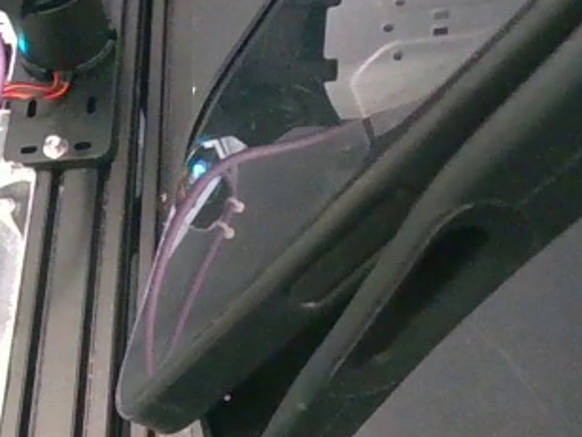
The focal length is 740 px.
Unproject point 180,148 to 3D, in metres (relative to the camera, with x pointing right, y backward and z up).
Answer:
(-0.072, -0.478, 0.045)

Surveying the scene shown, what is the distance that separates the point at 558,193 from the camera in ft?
0.207

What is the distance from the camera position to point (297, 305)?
0.082 meters

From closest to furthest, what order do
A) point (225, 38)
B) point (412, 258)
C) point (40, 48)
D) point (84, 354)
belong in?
1. point (412, 258)
2. point (84, 354)
3. point (40, 48)
4. point (225, 38)

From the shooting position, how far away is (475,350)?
1.292 ft

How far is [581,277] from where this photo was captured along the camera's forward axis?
416 mm

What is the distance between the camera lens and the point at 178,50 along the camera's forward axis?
52.9 cm

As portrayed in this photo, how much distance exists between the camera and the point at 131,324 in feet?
1.353

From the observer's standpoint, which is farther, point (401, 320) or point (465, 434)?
point (465, 434)

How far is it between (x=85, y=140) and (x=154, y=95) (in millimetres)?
62

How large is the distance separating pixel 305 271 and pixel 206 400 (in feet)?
0.097

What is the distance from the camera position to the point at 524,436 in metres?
0.368

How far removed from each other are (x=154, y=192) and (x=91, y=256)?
2.23 inches

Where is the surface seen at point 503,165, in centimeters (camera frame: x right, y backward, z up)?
(1.7, -6.2, 0.4)

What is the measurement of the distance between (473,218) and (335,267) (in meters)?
0.017

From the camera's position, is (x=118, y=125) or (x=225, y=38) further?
(x=225, y=38)

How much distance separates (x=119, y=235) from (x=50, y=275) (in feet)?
0.155

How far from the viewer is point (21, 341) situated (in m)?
0.403

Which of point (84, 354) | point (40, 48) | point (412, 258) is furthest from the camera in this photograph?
point (40, 48)

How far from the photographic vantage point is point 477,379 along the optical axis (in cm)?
38.5

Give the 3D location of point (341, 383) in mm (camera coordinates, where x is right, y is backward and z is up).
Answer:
(6, -83, -18)

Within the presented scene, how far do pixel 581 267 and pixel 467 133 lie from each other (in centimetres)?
38.6

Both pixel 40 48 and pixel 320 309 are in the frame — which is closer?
pixel 320 309
